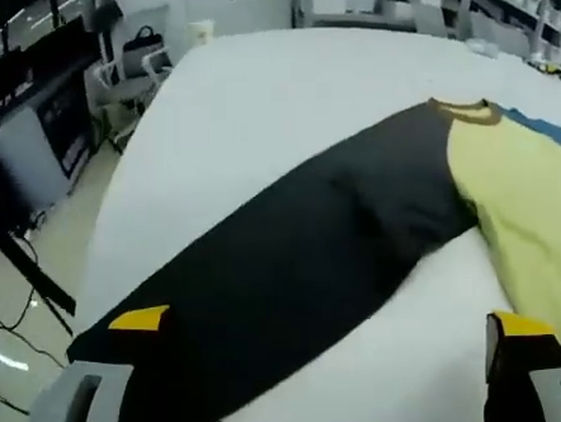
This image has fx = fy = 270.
Give me the depth of point [174, 17].
a: 162.7 centimeters b: 293.5 centimeters
a
Given point [527, 338] and point [528, 294], return the one farther from the camera.
a: point [528, 294] b: point [527, 338]
a
Of point [441, 215] and point [263, 51], which sits deeper in the scene?
a: point [263, 51] b: point [441, 215]
a
what is distance of point [509, 198] to the camera
a: 25.5 centimeters b: 18.1 centimeters
b
What distance is point [357, 170] from the camera at?
a: 128.6 centimeters b: 21.6 centimeters c: 70.9 centimeters d: 39.1 centimeters
b
